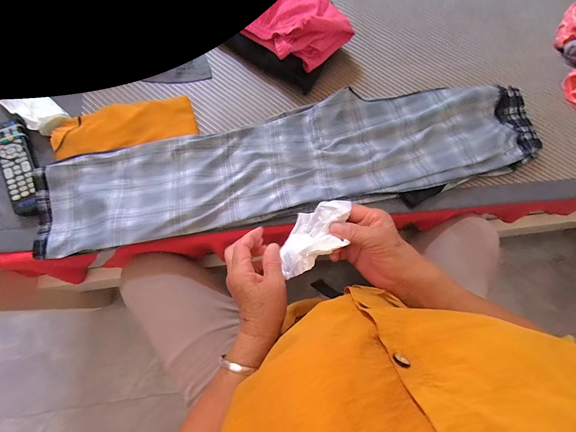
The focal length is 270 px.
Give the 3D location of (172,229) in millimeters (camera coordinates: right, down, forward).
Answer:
(-184, 21, 428)

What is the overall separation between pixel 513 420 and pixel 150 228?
17.72 inches

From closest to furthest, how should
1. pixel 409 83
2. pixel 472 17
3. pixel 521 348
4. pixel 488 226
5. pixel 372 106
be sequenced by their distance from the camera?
1. pixel 521 348
2. pixel 488 226
3. pixel 372 106
4. pixel 472 17
5. pixel 409 83

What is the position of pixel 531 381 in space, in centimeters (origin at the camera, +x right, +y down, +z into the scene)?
(16.7, 11.4, 18.4)

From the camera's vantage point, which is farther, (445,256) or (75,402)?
(75,402)

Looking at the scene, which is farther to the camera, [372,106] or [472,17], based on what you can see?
[472,17]

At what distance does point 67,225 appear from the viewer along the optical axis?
432 mm

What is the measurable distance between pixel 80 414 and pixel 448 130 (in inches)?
46.30

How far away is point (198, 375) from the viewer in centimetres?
40.6

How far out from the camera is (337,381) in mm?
193

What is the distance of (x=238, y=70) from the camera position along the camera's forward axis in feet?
1.83

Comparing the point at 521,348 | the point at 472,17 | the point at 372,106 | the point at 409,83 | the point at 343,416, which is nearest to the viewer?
the point at 343,416

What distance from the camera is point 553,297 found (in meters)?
0.96

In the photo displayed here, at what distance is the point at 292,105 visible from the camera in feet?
1.79

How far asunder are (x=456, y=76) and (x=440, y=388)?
768mm

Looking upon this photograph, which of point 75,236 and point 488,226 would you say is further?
point 488,226

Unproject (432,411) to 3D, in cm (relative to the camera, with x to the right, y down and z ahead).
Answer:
(9.5, 12.9, 17.6)

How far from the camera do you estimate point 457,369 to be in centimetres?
20.4

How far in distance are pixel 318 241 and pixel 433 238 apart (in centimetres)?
28.1

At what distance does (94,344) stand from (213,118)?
762mm

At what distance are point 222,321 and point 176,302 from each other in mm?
84

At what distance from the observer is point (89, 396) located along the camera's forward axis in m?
0.77

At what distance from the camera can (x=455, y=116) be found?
510 mm
